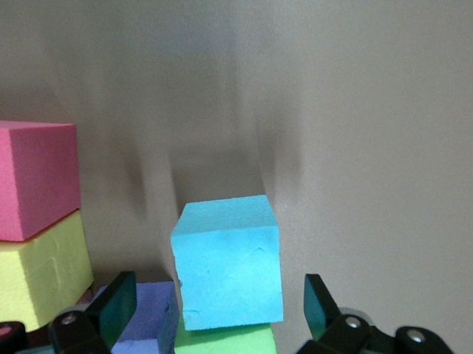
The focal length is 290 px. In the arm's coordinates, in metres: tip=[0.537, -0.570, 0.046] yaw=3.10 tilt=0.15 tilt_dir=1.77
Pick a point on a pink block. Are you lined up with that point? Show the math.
Pink block: at (40, 191)
Going straight down, the gripper lands at: (220, 288)
Error right in the picture ≈ -0.101 m
Error up in the picture ≈ 0.057 m
Picture right, in the arm's axes = (cos(yaw), sin(yaw)) = (cos(3.10), sin(3.10)) = (-0.999, 0.042)
Picture up, in the arm's axes = (-sin(yaw), cos(yaw)) = (-0.042, -0.999)
Move = error right × picture right + error up × picture up = -0.101 × (-0.999, 0.042) + 0.057 × (-0.042, -0.999) = (0.099, -0.061) m
Goal = tip + move = (0.537, -0.570) + (0.099, -0.061) = (0.636, -0.631) m
Distance to move = √(0.099² + (-0.061)²) = 0.116 m
Lined up (within 0.02 m)? 0.116 ≥ 0.02, so no
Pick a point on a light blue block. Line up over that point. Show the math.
Light blue block: at (225, 239)
Going straight down, the gripper lands at: (220, 288)
Error right in the picture ≈ 0.004 m
Error up in the picture ≈ 0.033 m
Picture right, in the arm's axes = (cos(yaw), sin(yaw)) = (cos(3.10), sin(3.10)) = (-0.999, 0.042)
Picture up, in the arm's axes = (-sin(yaw), cos(yaw)) = (-0.042, -0.999)
Move = error right × picture right + error up × picture up = 0.004 × (-0.999, 0.042) + 0.033 × (-0.042, -0.999) = (-0.005, -0.033) m
Goal = tip + move = (0.537, -0.570) + (-0.005, -0.033) = (0.532, -0.603) m
Distance to move = √((-0.005)² + (-0.033)²) = 0.033 m
Lined up before the move (within 0.02 m)? 0.033 ≥ 0.02, so no
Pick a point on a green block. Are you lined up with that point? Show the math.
Green block: at (248, 339)
Going straight down, the gripper lands at: (220, 288)
Error right in the picture ≈ 0.014 m
Error up in the picture ≈ -0.029 m
Picture right, in the arm's axes = (cos(yaw), sin(yaw)) = (cos(3.10), sin(3.10)) = (-0.999, 0.042)
Picture up, in the arm's axes = (-sin(yaw), cos(yaw)) = (-0.042, -0.999)
Move = error right × picture right + error up × picture up = 0.014 × (-0.999, 0.042) + (-0.029) × (-0.042, -0.999) = (-0.013, 0.030) m
Goal = tip + move = (0.537, -0.570) + (-0.013, 0.030) = (0.524, -0.540) m
Distance to move = √((-0.013)² + 0.030²) = 0.033 m
Lined up (within 0.02 m)? 0.033 ≥ 0.02, so no
